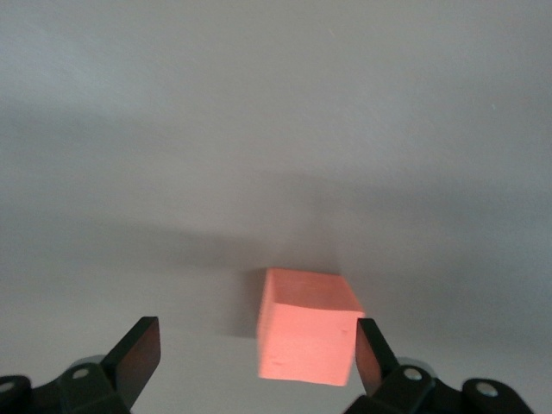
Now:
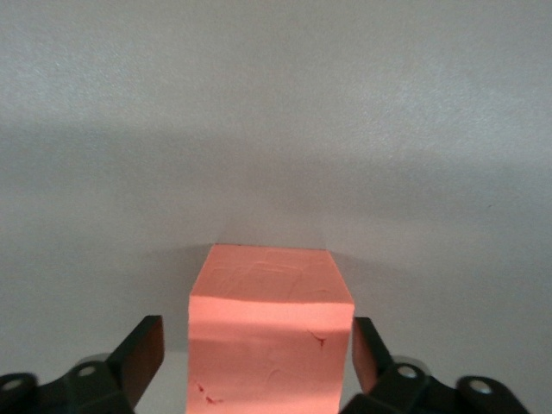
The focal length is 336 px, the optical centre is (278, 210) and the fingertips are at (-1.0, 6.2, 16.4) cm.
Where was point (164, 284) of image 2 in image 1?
[239, 295]
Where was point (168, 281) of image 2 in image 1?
[242, 294]
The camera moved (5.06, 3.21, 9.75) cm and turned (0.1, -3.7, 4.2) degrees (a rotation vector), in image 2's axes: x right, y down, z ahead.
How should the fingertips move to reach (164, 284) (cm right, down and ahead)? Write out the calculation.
Match in image 1: (239, 295)
Lens distortion: small
Without the rotation = (239, 295) rotated by (-0.1, 3.7, -4.2) degrees = (267, 297)
Disparity in x = 267 - 164 = 103 px
Pixels from centre = 267 - 278 = -11 px
Depth = (focal length · move right - pixels from centre · move ahead) / disparity = (336 · 5.06 - (-11) · 9.75) / 103 = (1700.16 - (-107.25)) / 103 = 1807.41 / 103 = 17.5 cm
Right of the camera = (x - centre x) · depth / focal length = (164 - 278) · 17.5 / 336 = -5.9 cm
Down from the camera = (y - centre y) · depth / focal length = (284 - 210) · 17.5 / 336 = 3.9 cm
From the fingertips = (right, down, depth) - fingertips = (-5.9, 3.9, 17.5) - (-1.0, 6.2, 16.4) = (-4.9, -2.3, 1.1) cm
Between the fingers? no
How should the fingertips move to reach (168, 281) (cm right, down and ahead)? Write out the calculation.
Match in image 1: (242, 294)
Lens distortion: small
Without the rotation = (242, 294) rotated by (-0.1, 3.7, -4.2) degrees = (270, 296)
Disparity in x = 270 - 168 = 102 px
Pixels from centre = 270 - 278 = -8 px
Depth = (focal length · move right - pixels from centre · move ahead) / disparity = (336 · 5.06 - (-8) · 9.75) / 102 = (1700.16 - (-78)) / 102 = 1778.16 / 102 = 17.4 cm
Right of the camera = (x - centre x) · depth / focal length = (168 - 278) · 17.4 / 336 = -5.7 cm
Down from the camera = (y - centre y) · depth / focal length = (281 - 210) · 17.4 / 336 = 3.7 cm
From the fingertips = (right, down, depth) - fingertips = (-5.7, 3.7, 17.4) - (-1.0, 6.2, 16.4) = (-4.7, -2.5, 1.0) cm
Between the fingers? no
